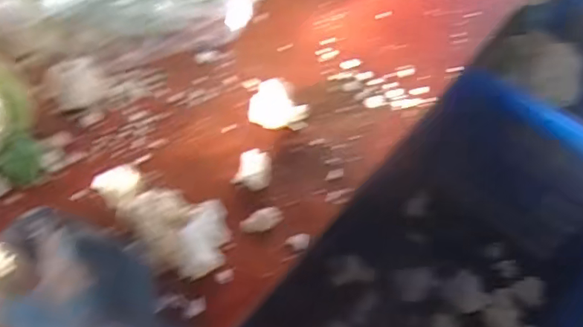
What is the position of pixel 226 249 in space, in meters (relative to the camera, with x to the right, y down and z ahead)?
(-0.054, 0.072, 0.441)

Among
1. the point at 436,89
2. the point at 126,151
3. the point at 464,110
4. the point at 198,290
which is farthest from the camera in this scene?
the point at 464,110

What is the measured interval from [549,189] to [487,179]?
91 mm

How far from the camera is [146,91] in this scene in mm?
551

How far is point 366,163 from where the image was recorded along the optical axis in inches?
20.57

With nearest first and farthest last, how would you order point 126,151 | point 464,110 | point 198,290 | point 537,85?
point 198,290 → point 126,151 → point 464,110 → point 537,85

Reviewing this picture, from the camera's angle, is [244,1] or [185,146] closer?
[185,146]

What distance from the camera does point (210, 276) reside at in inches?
16.68

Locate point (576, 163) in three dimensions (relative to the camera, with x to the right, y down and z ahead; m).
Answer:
(0.384, 0.001, 0.714)

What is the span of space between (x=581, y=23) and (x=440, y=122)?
423mm

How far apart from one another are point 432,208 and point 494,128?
0.16 meters

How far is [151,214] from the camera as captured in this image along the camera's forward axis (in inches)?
17.00

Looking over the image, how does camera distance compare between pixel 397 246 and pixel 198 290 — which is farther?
pixel 397 246

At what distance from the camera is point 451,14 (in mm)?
677

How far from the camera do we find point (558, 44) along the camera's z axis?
1.04 meters

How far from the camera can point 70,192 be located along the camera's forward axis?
1.538ft

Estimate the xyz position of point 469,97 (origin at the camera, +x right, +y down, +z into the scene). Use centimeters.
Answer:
(26.9, -9.9, 80.0)

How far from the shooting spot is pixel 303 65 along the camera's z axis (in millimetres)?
597

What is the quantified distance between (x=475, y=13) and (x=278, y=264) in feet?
1.44

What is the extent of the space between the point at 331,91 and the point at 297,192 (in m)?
0.14

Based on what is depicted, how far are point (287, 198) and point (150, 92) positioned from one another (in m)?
0.19

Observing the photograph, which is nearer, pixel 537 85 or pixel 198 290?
pixel 198 290

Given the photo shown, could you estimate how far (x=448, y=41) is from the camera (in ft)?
2.12
